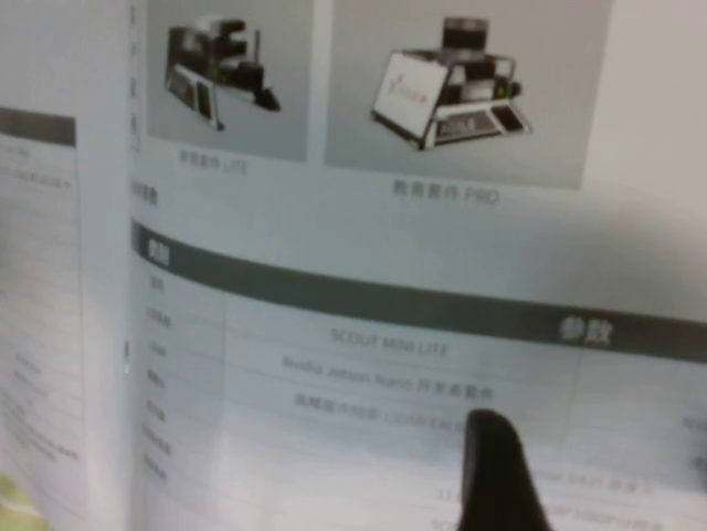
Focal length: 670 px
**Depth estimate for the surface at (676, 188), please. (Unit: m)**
Roughly 0.117 m.

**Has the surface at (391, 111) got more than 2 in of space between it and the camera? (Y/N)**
Y.

